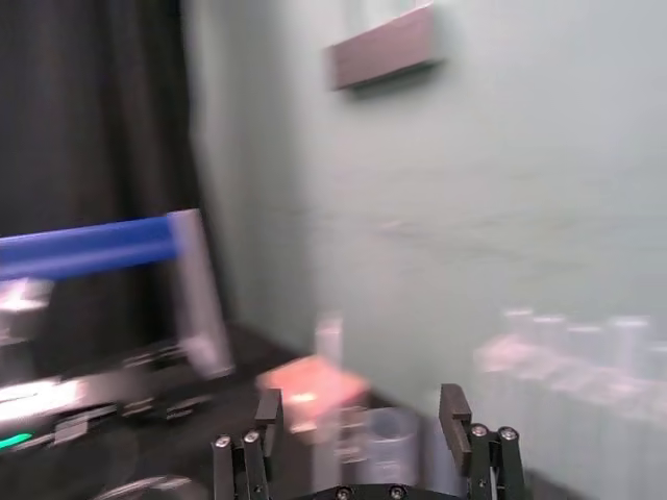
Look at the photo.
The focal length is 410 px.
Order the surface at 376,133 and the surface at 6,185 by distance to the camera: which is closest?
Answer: The surface at 376,133, it seems.
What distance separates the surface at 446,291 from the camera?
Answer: Roughly 80.7 centimeters from the viewpoint.
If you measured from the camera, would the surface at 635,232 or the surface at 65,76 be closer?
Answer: Should be the surface at 635,232.
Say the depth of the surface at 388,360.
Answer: That's 99.1 centimeters.
